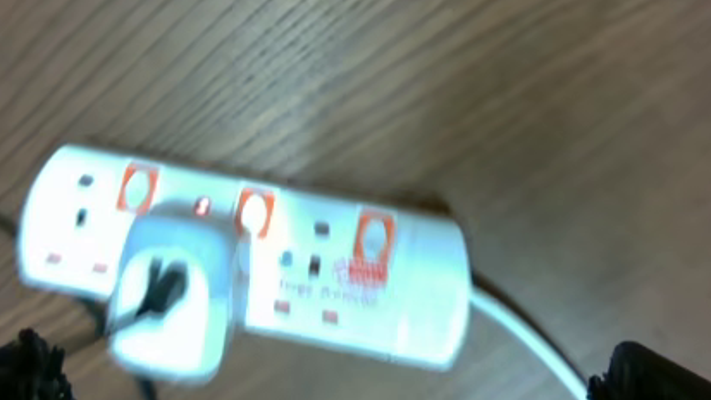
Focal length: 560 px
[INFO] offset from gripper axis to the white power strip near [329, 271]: Left: 0.5 centimeters / down: 7.7 centimeters
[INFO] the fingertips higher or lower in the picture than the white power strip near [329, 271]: Lower
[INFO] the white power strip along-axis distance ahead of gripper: 13.6 centimeters
